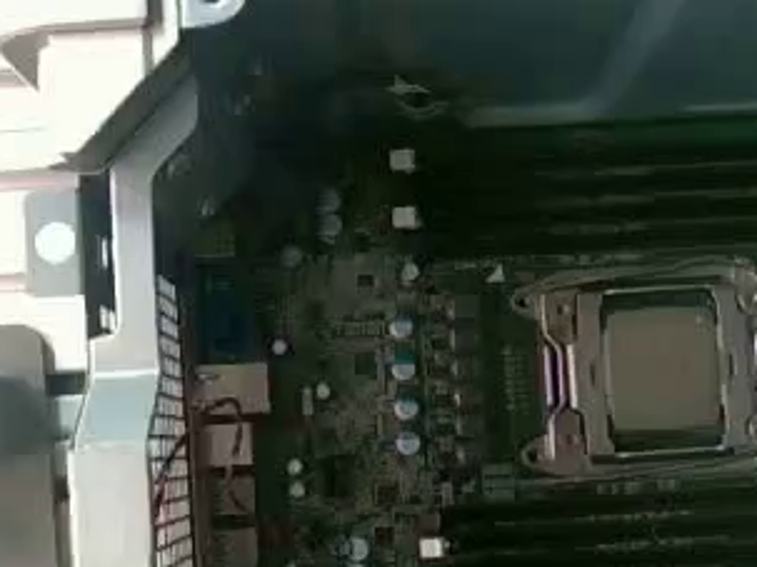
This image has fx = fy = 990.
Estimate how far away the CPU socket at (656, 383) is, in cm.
35.8
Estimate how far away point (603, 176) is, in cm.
36.1
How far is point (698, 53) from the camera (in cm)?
30.5
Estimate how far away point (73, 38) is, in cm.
21.0
